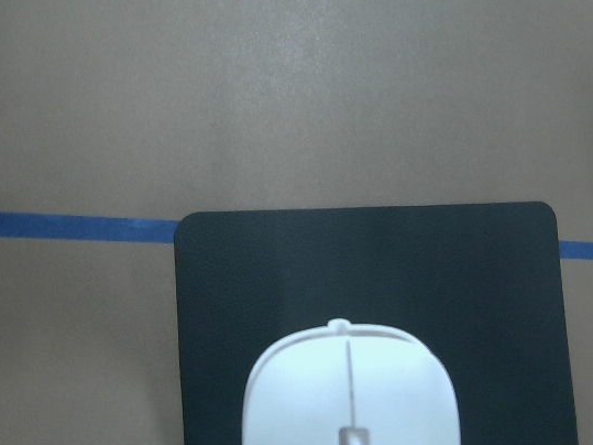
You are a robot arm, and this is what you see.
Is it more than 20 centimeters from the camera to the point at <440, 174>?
yes
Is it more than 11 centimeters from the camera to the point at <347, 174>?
yes
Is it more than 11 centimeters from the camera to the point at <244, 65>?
yes
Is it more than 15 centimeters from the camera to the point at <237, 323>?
yes
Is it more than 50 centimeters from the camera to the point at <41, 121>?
no
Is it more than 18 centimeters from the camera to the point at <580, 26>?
yes
